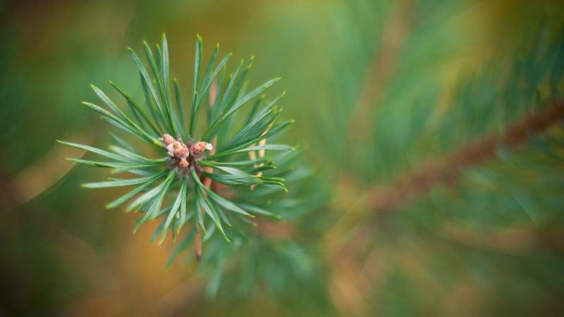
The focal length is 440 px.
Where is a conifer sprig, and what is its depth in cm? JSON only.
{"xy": [187, 157], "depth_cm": 14.8}
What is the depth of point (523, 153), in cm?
21.8
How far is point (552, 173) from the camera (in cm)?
21.4
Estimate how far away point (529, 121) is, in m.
0.21
